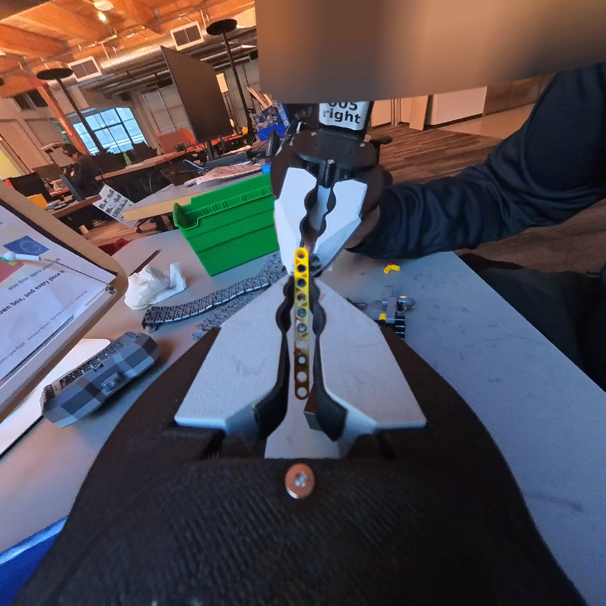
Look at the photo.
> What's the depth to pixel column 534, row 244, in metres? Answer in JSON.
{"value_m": 1.445}
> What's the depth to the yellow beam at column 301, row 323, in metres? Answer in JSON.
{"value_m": 0.124}
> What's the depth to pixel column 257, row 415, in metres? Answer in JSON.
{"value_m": 0.067}
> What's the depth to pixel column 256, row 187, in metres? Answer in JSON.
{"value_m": 0.596}
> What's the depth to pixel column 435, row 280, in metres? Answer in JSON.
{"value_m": 0.308}
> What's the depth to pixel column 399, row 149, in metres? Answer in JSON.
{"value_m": 4.281}
